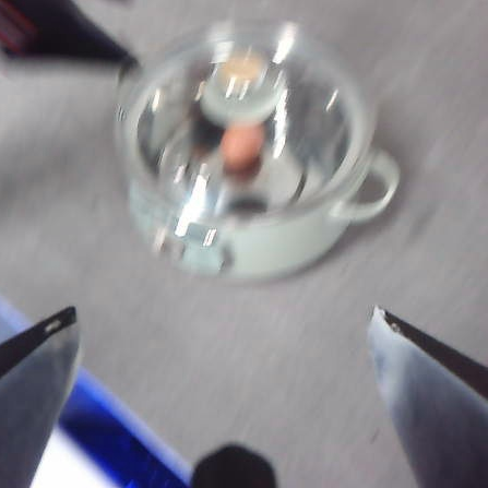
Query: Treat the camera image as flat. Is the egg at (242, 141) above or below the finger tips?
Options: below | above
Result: above
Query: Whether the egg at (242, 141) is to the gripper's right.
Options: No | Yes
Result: Yes
